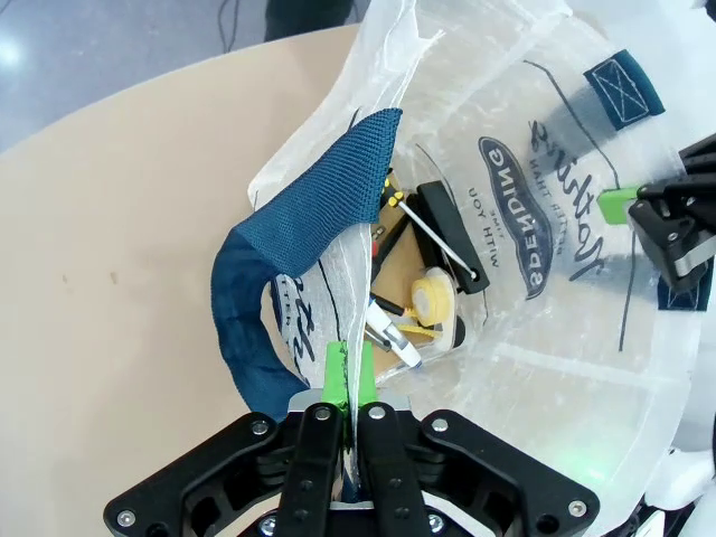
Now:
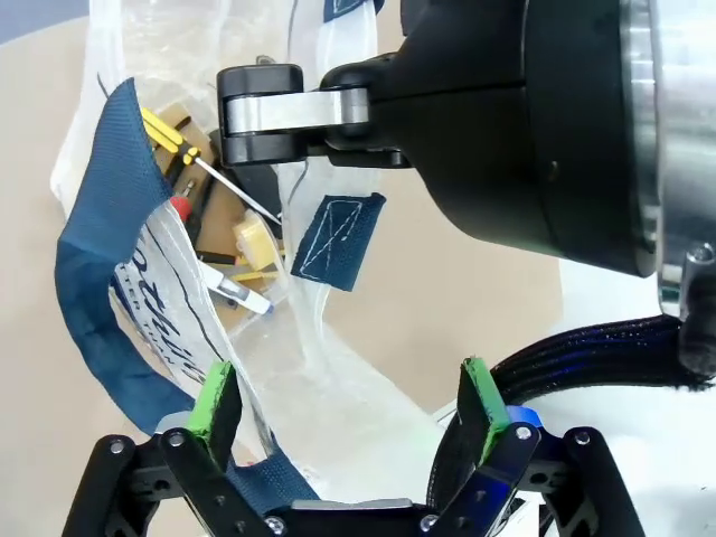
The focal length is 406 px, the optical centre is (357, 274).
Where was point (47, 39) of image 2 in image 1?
[184, 77]
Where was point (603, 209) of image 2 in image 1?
on the gripper
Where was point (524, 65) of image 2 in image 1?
moved
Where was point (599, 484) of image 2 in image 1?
on the gripper
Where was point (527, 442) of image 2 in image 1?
on the gripper
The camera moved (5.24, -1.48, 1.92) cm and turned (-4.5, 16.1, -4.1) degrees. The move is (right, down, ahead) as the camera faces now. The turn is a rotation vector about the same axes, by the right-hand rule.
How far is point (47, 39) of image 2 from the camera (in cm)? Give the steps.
Same point in image 1: (184, 77)
Lens distortion: too large to triangulate
Depth by eye ≈ 26.9 cm
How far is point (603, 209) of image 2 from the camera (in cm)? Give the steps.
Same point in image 1: it moves with the camera, so can't triangulate
Depth by eye ≈ 6.2 cm
